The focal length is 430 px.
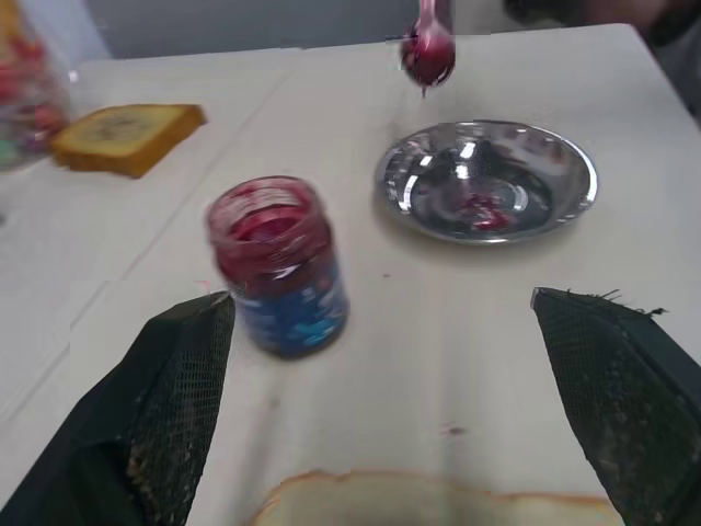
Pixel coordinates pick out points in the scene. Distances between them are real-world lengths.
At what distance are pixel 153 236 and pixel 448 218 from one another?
21.9cm

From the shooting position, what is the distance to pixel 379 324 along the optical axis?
0.238 metres

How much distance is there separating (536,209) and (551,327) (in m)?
0.211

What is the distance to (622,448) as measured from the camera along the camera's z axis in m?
0.069

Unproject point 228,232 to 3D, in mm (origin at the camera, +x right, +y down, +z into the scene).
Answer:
(-54, -15, 193)

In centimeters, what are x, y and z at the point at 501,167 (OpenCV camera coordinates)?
(11.0, -7.3, 31.3)

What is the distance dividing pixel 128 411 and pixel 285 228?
153mm

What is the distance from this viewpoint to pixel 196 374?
0.076m

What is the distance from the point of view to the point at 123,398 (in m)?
0.060

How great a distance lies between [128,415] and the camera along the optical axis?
0.057m

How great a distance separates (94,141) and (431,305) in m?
0.381

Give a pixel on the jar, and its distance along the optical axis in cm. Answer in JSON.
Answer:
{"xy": [278, 263], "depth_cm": 18.3}

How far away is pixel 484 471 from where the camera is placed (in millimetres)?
175

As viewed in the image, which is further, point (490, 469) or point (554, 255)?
point (554, 255)

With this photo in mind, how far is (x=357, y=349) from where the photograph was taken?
0.750 feet

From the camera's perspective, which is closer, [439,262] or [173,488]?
[173,488]

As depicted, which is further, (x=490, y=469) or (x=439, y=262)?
(x=439, y=262)

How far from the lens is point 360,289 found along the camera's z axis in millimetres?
259
